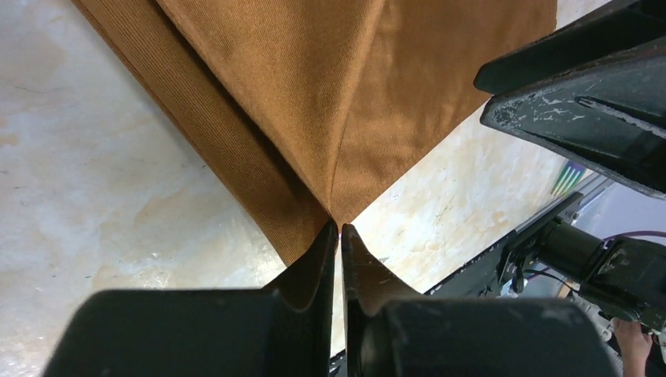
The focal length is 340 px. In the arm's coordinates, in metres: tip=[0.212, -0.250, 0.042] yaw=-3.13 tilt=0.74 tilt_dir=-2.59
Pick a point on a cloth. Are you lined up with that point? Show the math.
Cloth: at (311, 90)
Where the gripper would land if lowered straight down: (312, 212)
Offset right in the picture ≈ 0.004 m
Offset up in the picture ≈ 0.056 m
Picture right, in the arm's axes = (cos(yaw), sin(yaw)) = (cos(-3.13), sin(-3.13)) = (-1.000, -0.012)
Picture up, in the arm's axes = (-sin(yaw), cos(yaw)) = (0.012, -1.000)
Move = offset right × picture right + offset up × picture up = 0.004 × (-1.000, -0.012) + 0.056 × (0.012, -1.000) = (-0.003, -0.056) m
Target = tip + move = (0.212, -0.250) + (-0.003, -0.056) = (0.209, -0.306) m
Length of the move = √((-0.003)² + (-0.056)²) = 0.056 m
Lined up (within 0.02 m)? 0.056 ≥ 0.02, so no
